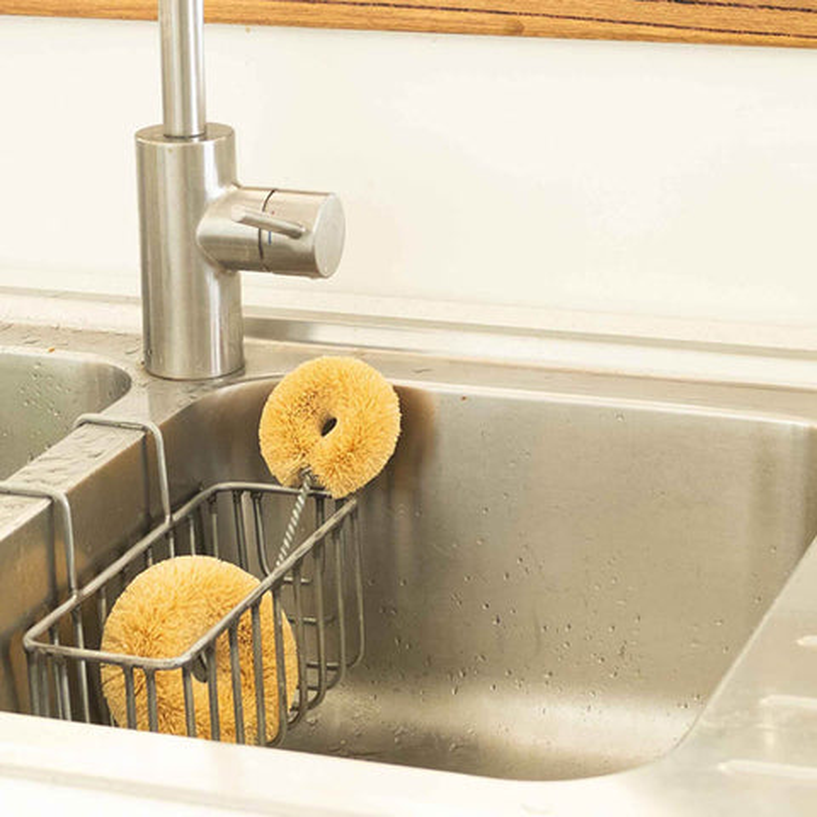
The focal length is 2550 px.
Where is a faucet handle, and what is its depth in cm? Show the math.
Location: (274, 232)
Edges: (199, 227), (344, 235)
Apparent size = √((344 − 199)² + (235 − 227)²) = 145 px
Actual size ≈ 7.7 cm
Distance from the camera = focal length × actual size / apparent size = 2550 × 7.7 / 145 = 135.4 cm
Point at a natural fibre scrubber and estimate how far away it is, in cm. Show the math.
Location: (177, 628)
Edges: (126, 589), (278, 717)
Apparent size = √((278 − 126)² + (717 − 589)²) = 199 px
Actual size ≈ 9.6 cm
Distance from the camera = focal length × actual size / apparent size = 2550 × 9.6 / 199 = 123.0 cm
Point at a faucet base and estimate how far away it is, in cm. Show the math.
Location: (181, 261)
Edges: (174, 138), (194, 377)
Apparent size = √((194 − 174)² + (377 − 138)²) = 240 px
Actual size ≈ 13.0 cm
Distance from the camera = focal length × actual size / apparent size = 2550 × 13.0 / 240 = 138.1 cm
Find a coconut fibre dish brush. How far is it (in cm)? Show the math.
Location: (331, 426)
Edges: (268, 465), (390, 387)
Apparent size = √((390 − 268)² + (465 − 387)²) = 145 px
Actual size ≈ 7.6 cm
Distance from the camera = focal length × actual size / apparent size = 2550 × 7.6 / 145 = 133.7 cm
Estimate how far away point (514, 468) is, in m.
1.383
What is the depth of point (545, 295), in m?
1.469
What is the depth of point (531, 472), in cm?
138.1
